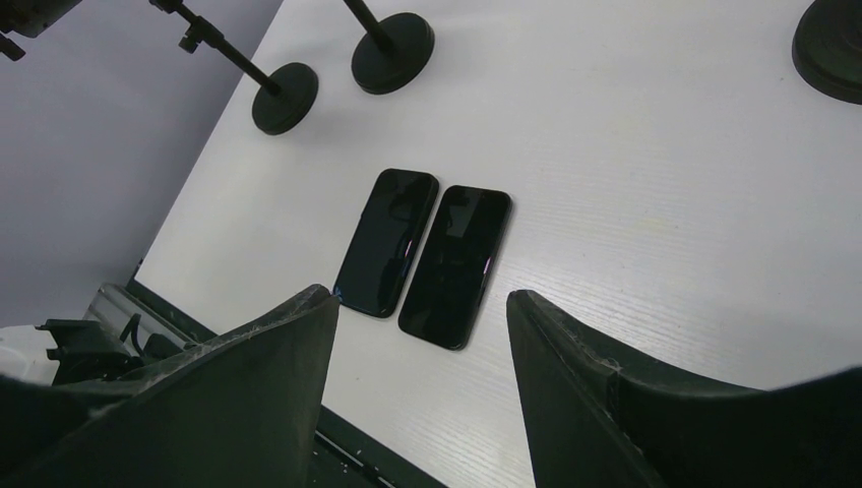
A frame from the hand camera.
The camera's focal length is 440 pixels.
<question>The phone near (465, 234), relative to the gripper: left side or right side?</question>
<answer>Right.</answer>
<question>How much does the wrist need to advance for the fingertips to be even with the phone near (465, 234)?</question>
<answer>About 18.3 cm.</answer>
